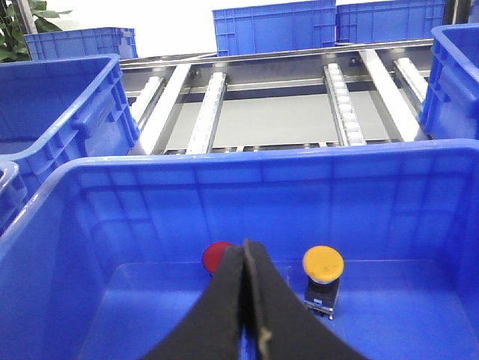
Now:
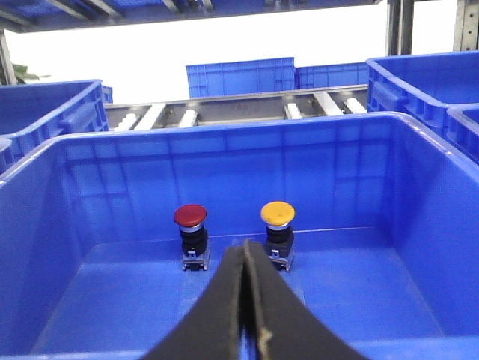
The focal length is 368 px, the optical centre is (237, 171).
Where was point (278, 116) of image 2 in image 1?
[316, 78]
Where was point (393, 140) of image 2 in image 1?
[472, 177]
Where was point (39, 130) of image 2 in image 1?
[50, 142]
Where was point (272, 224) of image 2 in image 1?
[316, 278]
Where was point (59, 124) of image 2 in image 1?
[73, 125]
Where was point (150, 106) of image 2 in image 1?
[174, 67]
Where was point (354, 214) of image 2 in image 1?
[411, 246]
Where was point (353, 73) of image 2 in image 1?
[403, 11]
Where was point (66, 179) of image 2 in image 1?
[82, 208]
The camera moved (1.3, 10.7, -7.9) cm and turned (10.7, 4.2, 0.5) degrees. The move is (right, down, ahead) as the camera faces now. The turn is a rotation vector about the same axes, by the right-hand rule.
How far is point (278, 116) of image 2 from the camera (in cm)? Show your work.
Match in image 1: (316, 78)
Lens distortion: small
With the camera's turn undone = (316, 78) rotated by (-10.7, -4.2, -0.5) degrees = (286, 149)
Parallax in y = 149 - 116 = 33 px
Pixels from centre = 149 - 171 = -22 px
Depth = (focal length * move down - pixels from centre * move ahead) / parallax = (368 * 10.7 - (-22) * (-7.9)) / 33 = (3937.6 - 173.8) / 33 = 3763.8 / 33 = 114.1 cm
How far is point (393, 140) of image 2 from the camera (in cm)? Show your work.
Match in image 1: (472, 177)
Lens distortion: small
With the camera's turn undone = (472, 177) rotated by (-10.7, -4.2, -0.5) degrees = (440, 243)
Parallax in y = 243 - 140 = 103 px
Pixels from centre = 243 - 171 = 72 px
Depth = (focal length * move down - pixels from centre * move ahead) / parallax = (368 * 10.7 - 72 * (-7.9)) / 103 = (3937.6 - (-568.8)) / 103 = 4506.4 / 103 = 43.8 cm
